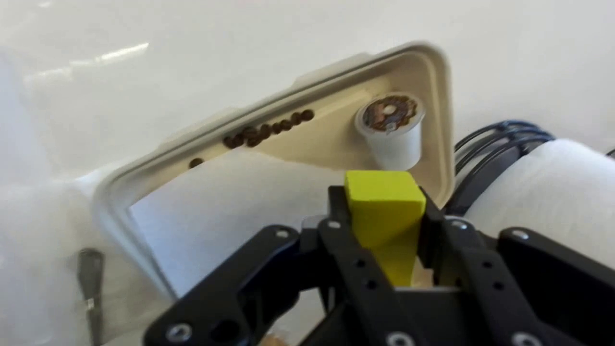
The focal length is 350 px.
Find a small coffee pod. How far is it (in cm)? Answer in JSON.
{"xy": [396, 139], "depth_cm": 24.9}
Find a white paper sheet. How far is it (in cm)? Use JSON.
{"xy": [231, 191], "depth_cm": 26.7}
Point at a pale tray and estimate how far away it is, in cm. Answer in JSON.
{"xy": [434, 95], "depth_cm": 25.2}
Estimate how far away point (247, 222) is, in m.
0.274
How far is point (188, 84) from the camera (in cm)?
24.3
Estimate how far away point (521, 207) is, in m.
0.275
